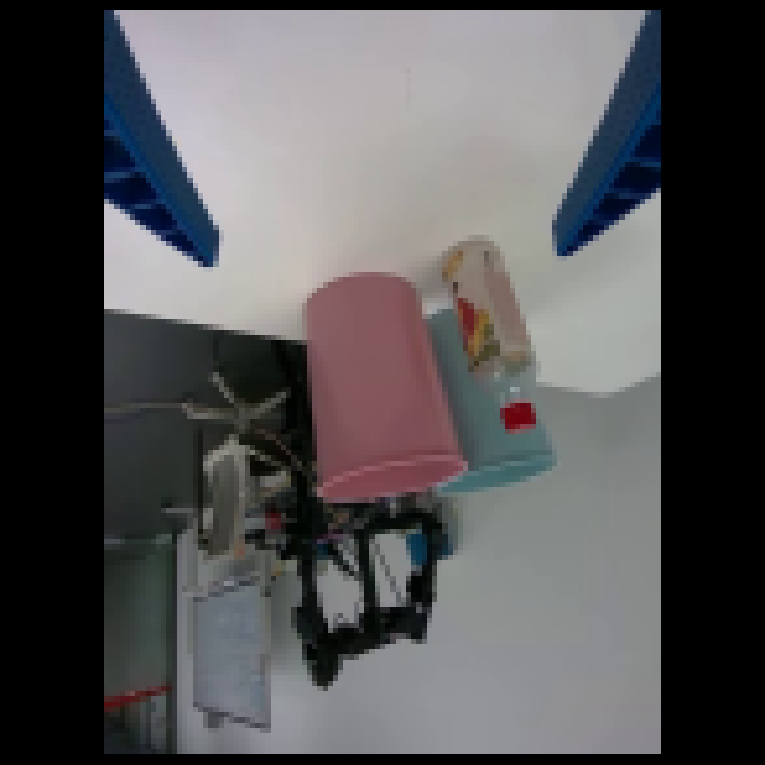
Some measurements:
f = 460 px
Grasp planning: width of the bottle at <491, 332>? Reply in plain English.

A grasp on the bottle at <491, 332> requires a jaw opening of about 6.4 cm.

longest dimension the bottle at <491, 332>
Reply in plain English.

Taking its longest dimension, the bottle at <491, 332> measures about 21.1 cm.

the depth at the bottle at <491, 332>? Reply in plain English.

The distance between the lens and the bottle at <491, 332> is 45.0 cm.

